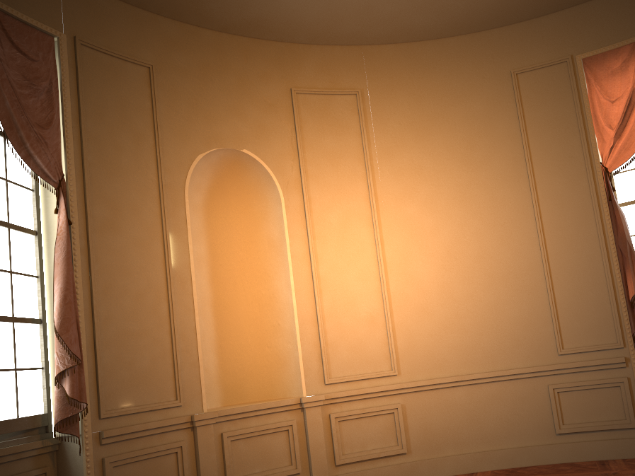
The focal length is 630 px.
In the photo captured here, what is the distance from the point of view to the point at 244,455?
16.7 ft

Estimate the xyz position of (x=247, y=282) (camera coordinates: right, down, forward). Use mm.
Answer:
(-654, 420, 5902)

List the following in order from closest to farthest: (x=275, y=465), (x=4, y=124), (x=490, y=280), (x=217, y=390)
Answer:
(x=4, y=124)
(x=275, y=465)
(x=217, y=390)
(x=490, y=280)

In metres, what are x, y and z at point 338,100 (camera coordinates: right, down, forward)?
(0.21, -1.35, 6.25)

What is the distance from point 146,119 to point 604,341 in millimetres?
4447

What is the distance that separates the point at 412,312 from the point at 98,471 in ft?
9.97

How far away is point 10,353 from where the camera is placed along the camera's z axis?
13.2 ft

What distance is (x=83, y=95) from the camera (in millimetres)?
4793

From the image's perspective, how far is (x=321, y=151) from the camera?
608 centimetres

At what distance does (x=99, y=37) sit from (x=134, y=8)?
508 millimetres

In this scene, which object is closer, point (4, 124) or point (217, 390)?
point (4, 124)

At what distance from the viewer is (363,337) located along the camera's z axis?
5777 mm

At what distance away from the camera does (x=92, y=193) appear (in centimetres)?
468

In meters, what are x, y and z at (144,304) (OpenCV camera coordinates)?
(-1.31, 0.51, 4.82)

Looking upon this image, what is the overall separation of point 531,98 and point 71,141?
4.19 metres

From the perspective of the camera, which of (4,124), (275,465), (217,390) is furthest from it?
(217,390)

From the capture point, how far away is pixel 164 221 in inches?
201

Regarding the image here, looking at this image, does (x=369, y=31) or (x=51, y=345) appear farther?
(x=369, y=31)

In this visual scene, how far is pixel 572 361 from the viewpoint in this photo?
5.65 metres

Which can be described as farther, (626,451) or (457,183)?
(457,183)

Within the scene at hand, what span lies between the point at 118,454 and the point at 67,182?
1937 millimetres

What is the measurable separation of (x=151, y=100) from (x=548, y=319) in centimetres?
403

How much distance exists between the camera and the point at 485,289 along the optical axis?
593 centimetres
